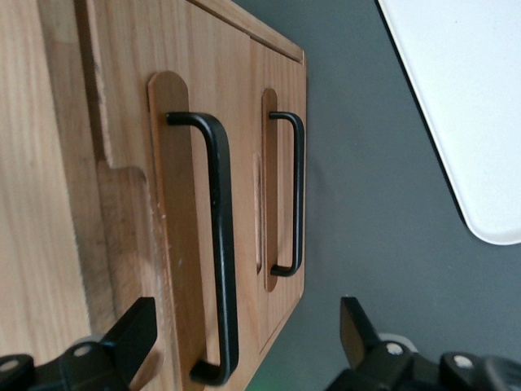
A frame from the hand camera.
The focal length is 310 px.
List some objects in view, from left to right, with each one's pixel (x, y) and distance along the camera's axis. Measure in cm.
- wooden cabinet: [104, 208], 14.3 cm
- white tray: [461, 59], 33.1 cm

